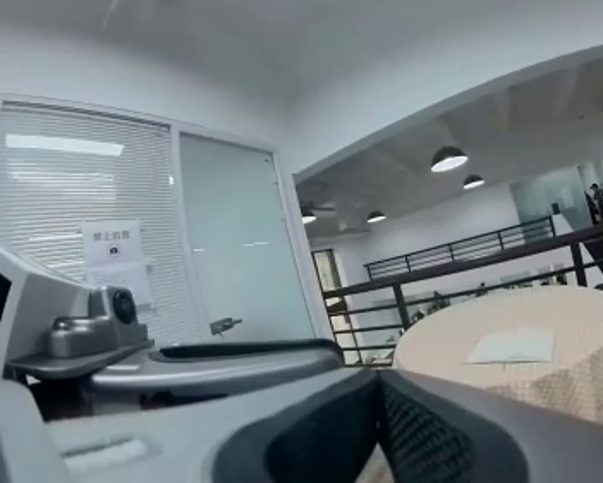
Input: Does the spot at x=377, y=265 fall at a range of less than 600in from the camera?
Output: yes
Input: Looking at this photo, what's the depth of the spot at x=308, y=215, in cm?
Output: That's 502.0cm.
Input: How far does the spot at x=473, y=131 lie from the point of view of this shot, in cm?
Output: I'd say 531.7cm.
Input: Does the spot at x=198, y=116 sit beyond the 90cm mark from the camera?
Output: yes
